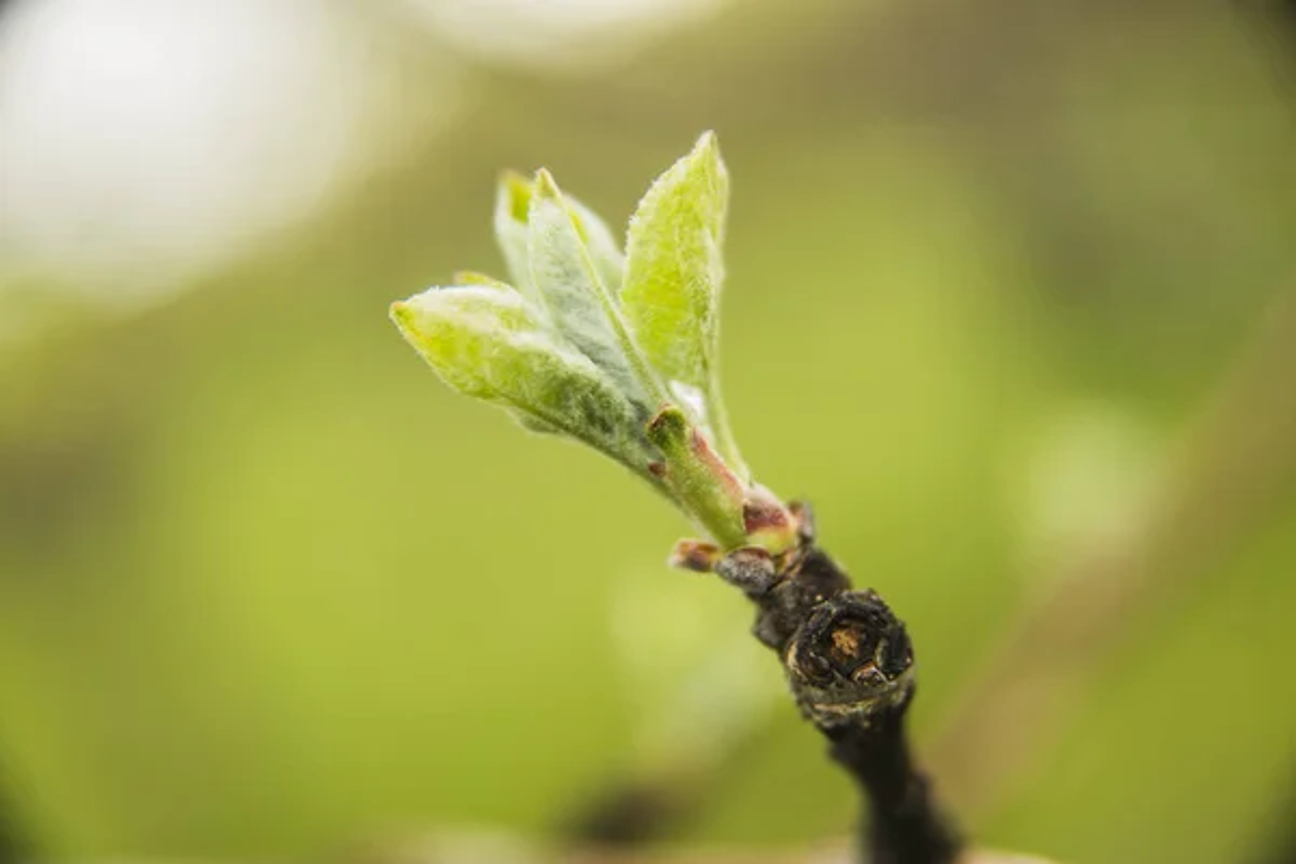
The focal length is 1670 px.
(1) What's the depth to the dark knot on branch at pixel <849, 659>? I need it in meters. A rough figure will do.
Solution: 0.08 m
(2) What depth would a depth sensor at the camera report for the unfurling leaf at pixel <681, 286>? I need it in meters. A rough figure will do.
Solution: 0.08 m
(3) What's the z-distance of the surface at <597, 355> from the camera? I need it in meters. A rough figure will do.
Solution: 0.09 m
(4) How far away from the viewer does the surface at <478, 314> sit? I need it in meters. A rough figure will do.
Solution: 0.08 m
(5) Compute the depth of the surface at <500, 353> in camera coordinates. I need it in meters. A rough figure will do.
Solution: 0.08 m
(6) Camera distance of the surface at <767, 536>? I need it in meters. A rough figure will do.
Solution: 0.09 m
